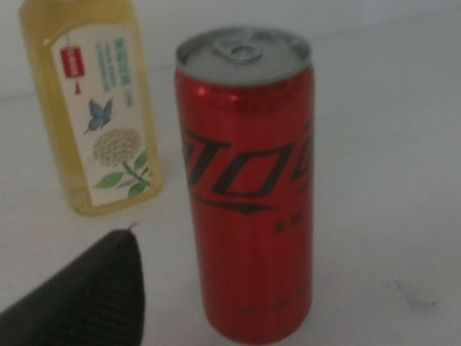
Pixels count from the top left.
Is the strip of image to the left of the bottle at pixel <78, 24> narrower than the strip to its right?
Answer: yes
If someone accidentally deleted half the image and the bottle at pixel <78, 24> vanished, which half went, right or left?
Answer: left
